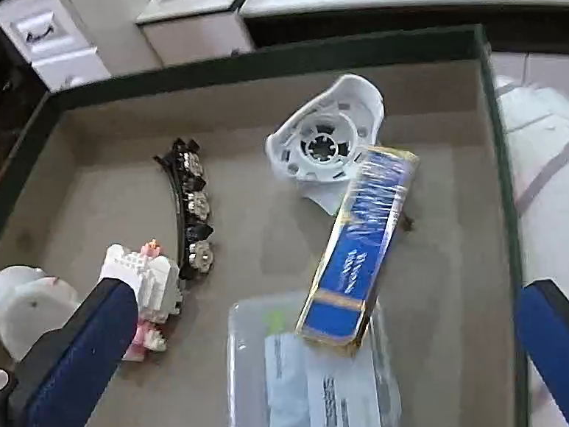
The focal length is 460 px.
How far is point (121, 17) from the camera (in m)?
1.024
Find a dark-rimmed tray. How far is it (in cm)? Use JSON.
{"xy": [503, 181], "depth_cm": 15.7}
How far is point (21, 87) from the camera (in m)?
1.649
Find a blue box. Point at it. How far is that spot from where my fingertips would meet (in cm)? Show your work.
Where the fingertips would meet: at (328, 280), depth ≈ 12.9 cm
Blue box: at (359, 246), depth ≈ 16.0 cm
Ahead = object depth - fingertip depth = 16.0 - 12.9 = 3.1 cm
Right of the fingertips ≈ 1.1 cm
Down from the fingertips ≈ -0.4 cm
Straight-line distance = sqrt(ahead^2 + right^2 + down^2) = sqrt(3.1^2 + 1.1^2 + (-0.4)^2) = 3.3 cm
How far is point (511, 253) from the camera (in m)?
0.140
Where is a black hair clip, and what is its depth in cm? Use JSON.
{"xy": [190, 210], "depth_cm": 23.2}
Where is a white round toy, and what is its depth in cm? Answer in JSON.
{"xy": [19, 306], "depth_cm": 17.1}
